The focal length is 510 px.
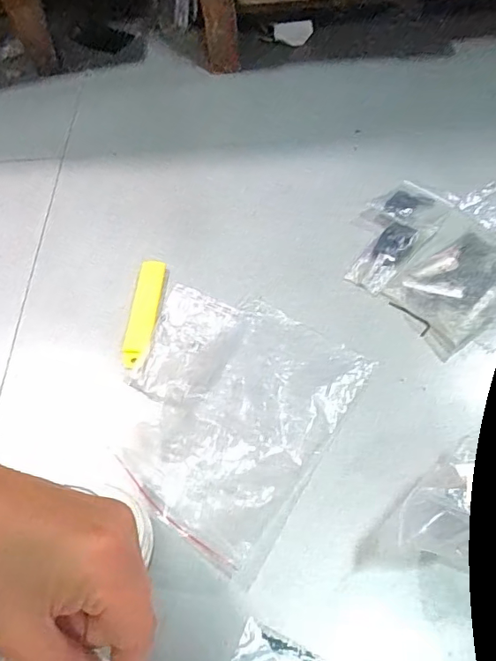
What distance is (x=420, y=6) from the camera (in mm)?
764

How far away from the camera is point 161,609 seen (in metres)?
0.372

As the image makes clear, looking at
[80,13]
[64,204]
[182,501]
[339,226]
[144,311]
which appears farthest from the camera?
[80,13]

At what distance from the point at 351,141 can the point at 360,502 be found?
47.1 centimetres

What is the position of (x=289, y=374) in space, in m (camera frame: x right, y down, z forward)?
(0.038, 0.040, 0.467)

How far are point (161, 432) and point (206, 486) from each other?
0.063 metres

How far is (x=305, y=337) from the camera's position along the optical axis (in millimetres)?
495

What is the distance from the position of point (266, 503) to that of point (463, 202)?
410 millimetres

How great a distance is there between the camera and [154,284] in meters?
0.535

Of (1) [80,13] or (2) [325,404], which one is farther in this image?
(1) [80,13]

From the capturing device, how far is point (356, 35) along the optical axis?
832mm

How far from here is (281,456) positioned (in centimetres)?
42.8

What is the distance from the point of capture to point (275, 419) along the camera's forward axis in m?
0.443

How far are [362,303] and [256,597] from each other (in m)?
0.287

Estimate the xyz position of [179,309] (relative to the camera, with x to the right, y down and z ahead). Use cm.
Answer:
(-6.9, -2.1, 51.1)

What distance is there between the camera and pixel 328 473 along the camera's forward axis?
0.421m

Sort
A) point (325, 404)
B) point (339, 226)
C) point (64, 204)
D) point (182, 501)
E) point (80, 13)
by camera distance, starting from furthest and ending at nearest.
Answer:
1. point (80, 13)
2. point (64, 204)
3. point (339, 226)
4. point (325, 404)
5. point (182, 501)

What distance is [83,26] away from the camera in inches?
33.04

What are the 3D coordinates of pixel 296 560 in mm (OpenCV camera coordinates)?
(37, 175, 386)

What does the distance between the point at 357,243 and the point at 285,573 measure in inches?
13.64

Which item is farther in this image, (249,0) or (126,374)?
(249,0)

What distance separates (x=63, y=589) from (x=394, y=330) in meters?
0.388

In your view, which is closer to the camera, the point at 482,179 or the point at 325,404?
the point at 325,404
